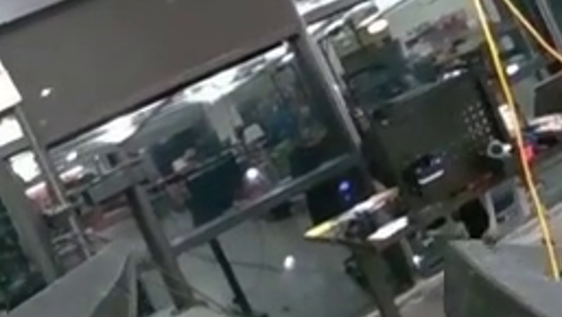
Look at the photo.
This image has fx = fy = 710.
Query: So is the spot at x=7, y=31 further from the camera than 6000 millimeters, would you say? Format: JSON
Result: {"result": false}
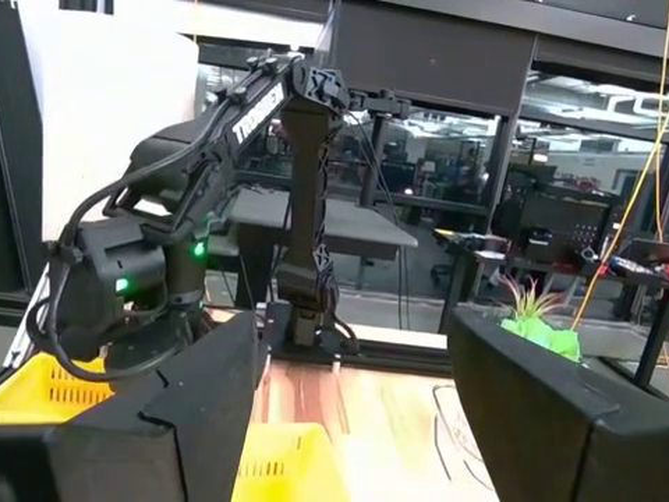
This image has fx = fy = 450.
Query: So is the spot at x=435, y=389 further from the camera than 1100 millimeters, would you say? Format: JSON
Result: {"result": false}
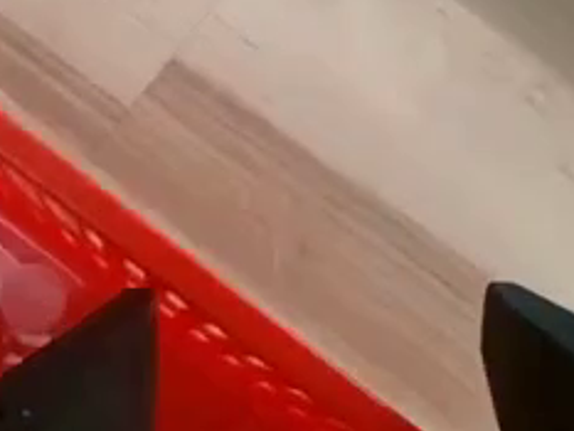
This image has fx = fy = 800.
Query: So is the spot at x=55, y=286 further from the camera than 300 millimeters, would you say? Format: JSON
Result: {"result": false}
